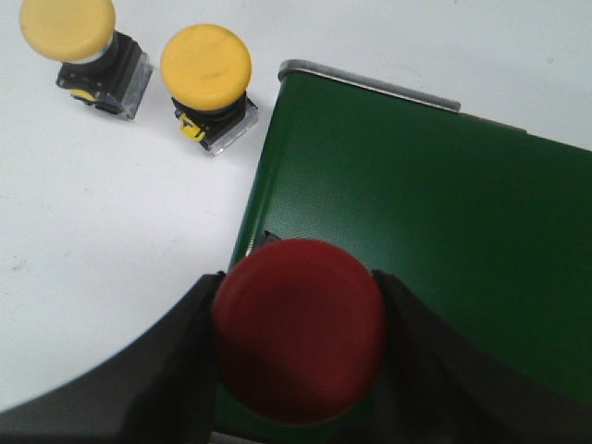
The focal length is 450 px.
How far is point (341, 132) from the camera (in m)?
0.196
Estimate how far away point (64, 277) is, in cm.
24.3
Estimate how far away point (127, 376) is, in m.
0.072
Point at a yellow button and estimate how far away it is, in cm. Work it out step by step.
Pixel: (204, 60)
Edge pixels: (161, 67), (251, 67)
Size in the image = 251 - 161 = 90 px
Real size ≈ 3.7 cm
Distance from the camera = focal length × real size / size in the image = 450 × 3.7 / 90 = 18.5 cm
